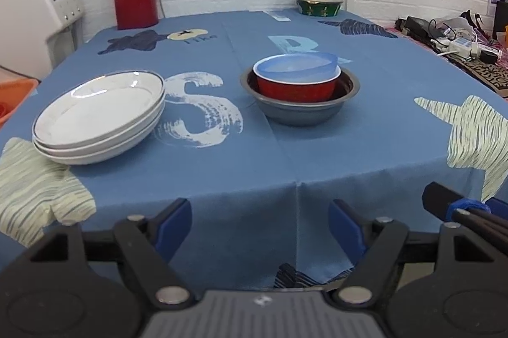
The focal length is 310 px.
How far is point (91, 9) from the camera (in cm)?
89.1
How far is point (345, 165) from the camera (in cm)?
30.6
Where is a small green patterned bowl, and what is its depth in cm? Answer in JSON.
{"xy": [319, 8], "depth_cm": 91.8}
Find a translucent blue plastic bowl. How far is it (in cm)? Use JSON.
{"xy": [312, 69], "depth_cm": 35.8}
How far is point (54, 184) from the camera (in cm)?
26.8
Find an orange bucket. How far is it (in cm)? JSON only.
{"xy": [8, 95], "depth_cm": 71.4}
